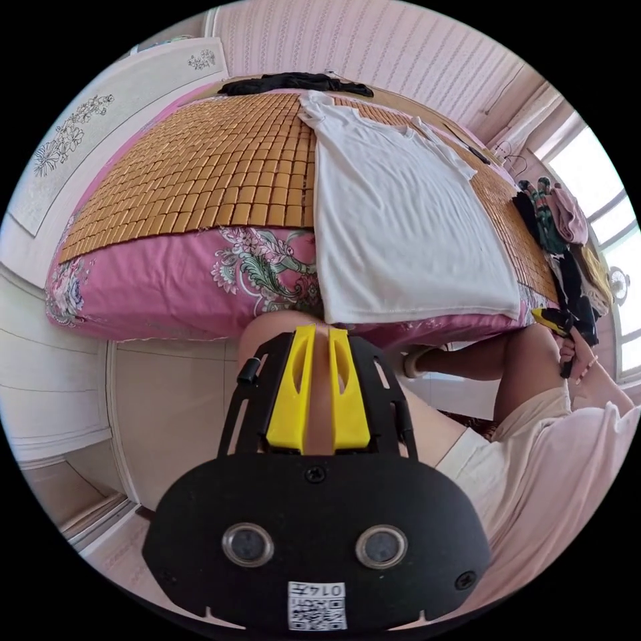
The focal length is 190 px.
Work out how much farther the surface at 246,291 lies from the camera than the surface at 382,425 does. [millimeters] Answer in a sentence.
That's about 149 mm.
Find the distance between the surface at 277,184 and the camera. [millimeters] Answer in a sentence.
Its depth is about 235 mm.
Depth of the surface at 474,406 from the viewer (millimeters)? Tell me briefly.
Maybe 844 mm.
Under 310 mm from the camera, the surface at 334,203?
Yes.
How far into the scene is the surface at 183,382, counting from the camera (millimeters)? Answer in a sentence.
Its depth is about 587 mm.
Depth of the surface at 302,186 from the viewer (millimeters)? Answer in a sentence.
I'd estimate 243 mm.
